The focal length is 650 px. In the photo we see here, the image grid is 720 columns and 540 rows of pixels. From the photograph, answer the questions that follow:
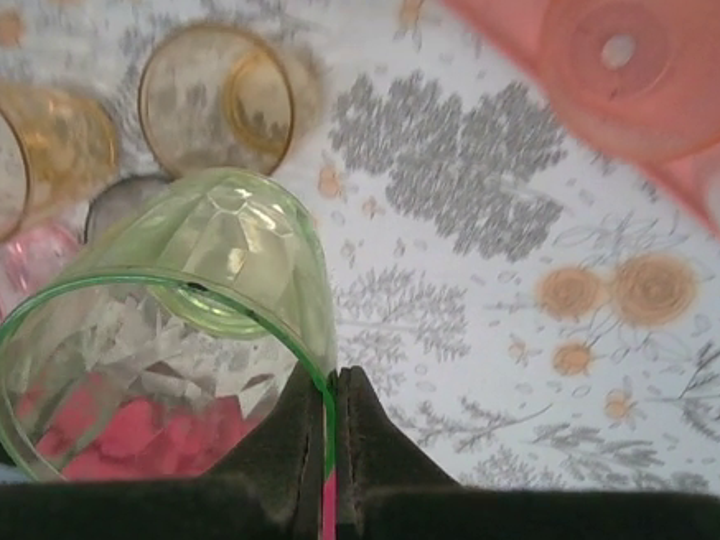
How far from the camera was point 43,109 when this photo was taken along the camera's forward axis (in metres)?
0.323

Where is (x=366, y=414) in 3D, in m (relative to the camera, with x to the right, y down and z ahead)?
(0.001, 0.024, 0.108)

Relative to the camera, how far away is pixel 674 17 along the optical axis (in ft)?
0.975

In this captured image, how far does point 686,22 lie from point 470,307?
0.170 metres

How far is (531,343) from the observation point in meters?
0.360

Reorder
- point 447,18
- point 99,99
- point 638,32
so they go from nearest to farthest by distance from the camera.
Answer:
point 638,32, point 447,18, point 99,99

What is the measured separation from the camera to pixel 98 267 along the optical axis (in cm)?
12.2

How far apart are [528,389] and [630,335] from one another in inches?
2.46

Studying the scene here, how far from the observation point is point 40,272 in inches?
14.32

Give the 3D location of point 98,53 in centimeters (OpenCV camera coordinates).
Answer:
(-14.9, -12.3, 36.7)

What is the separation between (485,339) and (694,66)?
0.553 feet

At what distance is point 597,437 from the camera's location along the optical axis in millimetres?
367

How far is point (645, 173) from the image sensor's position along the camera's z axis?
1.055ft

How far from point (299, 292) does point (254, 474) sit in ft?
0.225

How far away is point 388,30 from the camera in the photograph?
1.082 feet

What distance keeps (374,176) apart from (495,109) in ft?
0.233

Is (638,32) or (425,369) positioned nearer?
(638,32)

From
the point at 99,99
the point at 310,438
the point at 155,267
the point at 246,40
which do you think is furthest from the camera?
the point at 99,99

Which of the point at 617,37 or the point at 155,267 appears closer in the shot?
the point at 155,267

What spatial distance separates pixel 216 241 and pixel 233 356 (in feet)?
0.183

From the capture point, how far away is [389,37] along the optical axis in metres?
0.330

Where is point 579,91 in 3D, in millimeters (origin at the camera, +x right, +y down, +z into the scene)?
(104, -85, 313)
